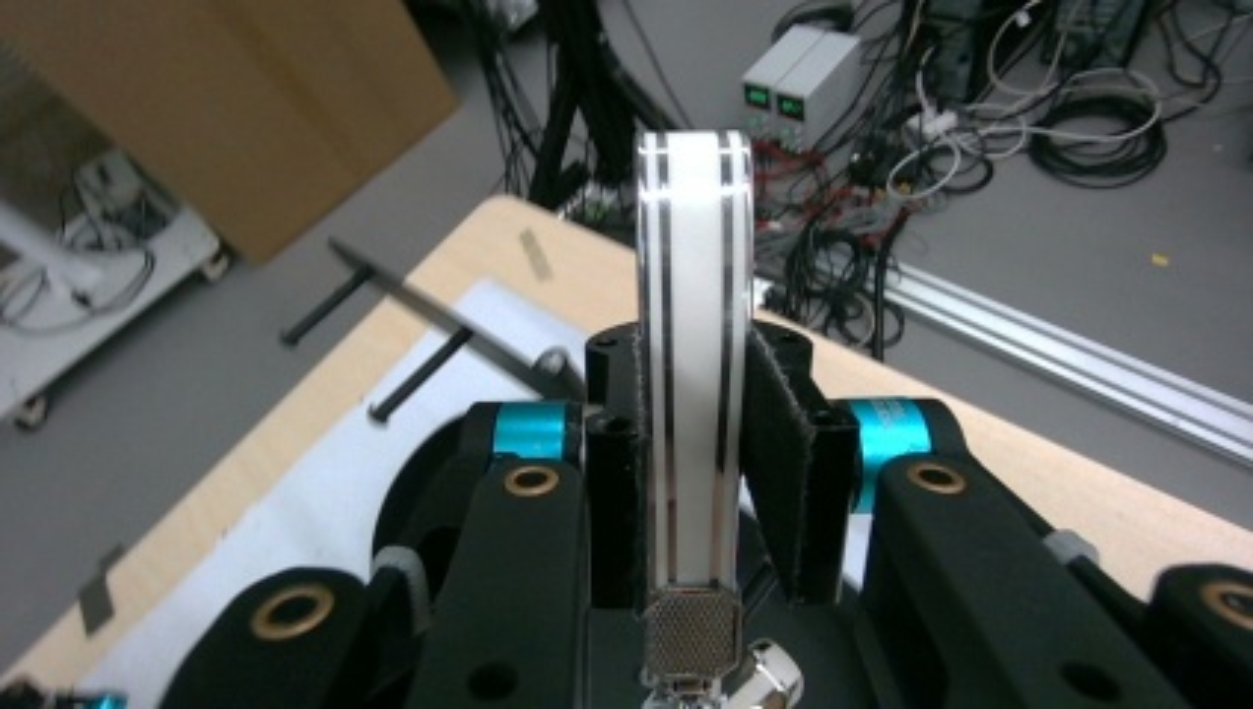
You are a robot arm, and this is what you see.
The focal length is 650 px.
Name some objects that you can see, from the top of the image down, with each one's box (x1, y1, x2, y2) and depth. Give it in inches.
- cardboard box: [0, 0, 455, 260], 59.1 in
- black cable bundle: [458, 0, 541, 195], 45.0 in
- black cable bundle: [1155, 0, 1241, 121], 46.5 in
- black cable bundle: [541, 0, 635, 183], 44.1 in
- white power supply: [745, 27, 860, 151], 50.1 in
- black cable bundle: [1028, 95, 1167, 189], 44.7 in
- black cable bundle: [919, 151, 996, 195], 47.8 in
- white wheeled cart: [0, 207, 228, 428], 63.1 in
- black cable bundle: [765, 210, 907, 360], 45.6 in
- aluminum rail: [887, 266, 1253, 467], 34.6 in

